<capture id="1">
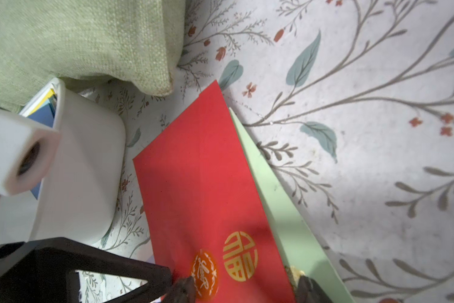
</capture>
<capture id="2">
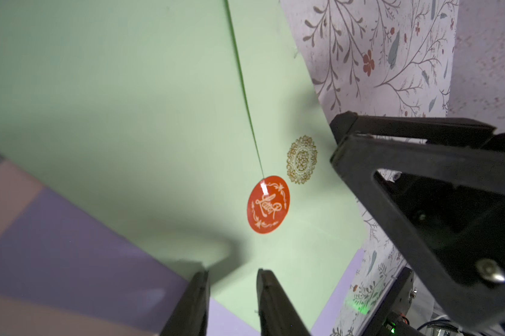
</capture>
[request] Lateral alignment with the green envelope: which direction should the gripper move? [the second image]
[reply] left
